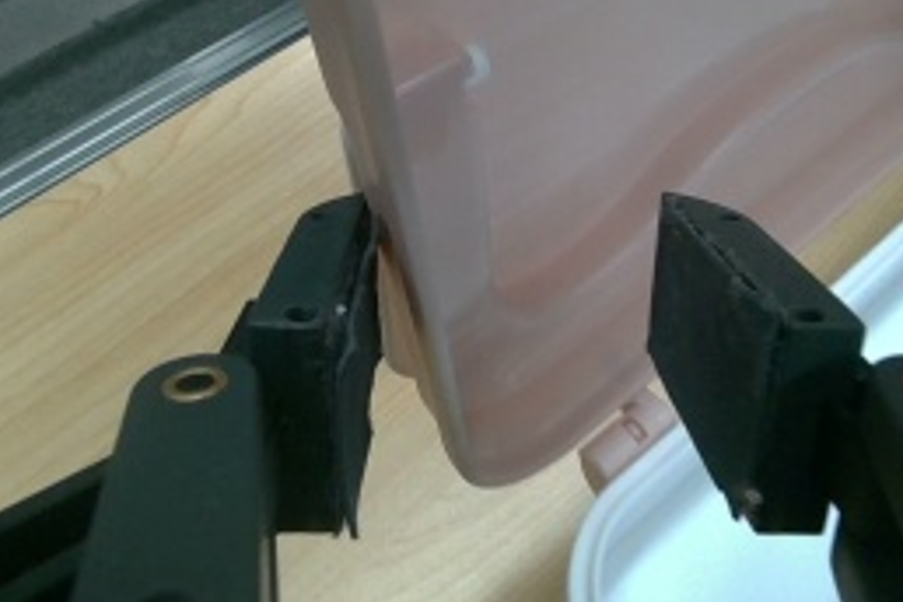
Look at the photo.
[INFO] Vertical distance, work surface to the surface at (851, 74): 14 cm
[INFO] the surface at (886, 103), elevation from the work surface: 14 cm
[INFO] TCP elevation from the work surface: 18 cm
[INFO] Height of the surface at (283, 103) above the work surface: 0 cm
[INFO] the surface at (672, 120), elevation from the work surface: 16 cm
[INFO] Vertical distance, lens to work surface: 28 cm
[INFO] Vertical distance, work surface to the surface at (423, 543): 0 cm
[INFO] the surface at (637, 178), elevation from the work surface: 15 cm
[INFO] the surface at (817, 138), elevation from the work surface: 14 cm
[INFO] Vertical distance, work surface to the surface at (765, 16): 16 cm
